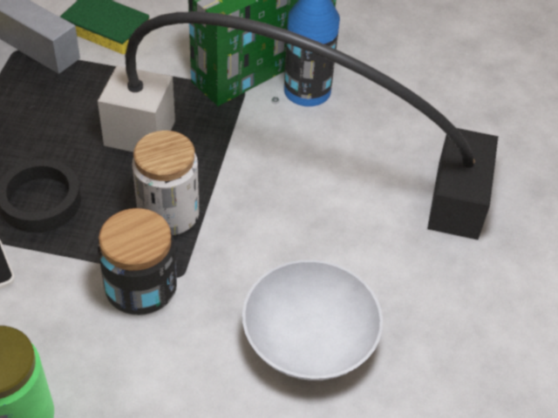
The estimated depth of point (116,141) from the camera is 120.1 cm.
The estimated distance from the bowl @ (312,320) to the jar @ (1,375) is 35.5 cm.
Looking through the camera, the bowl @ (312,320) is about 105.3 cm away.
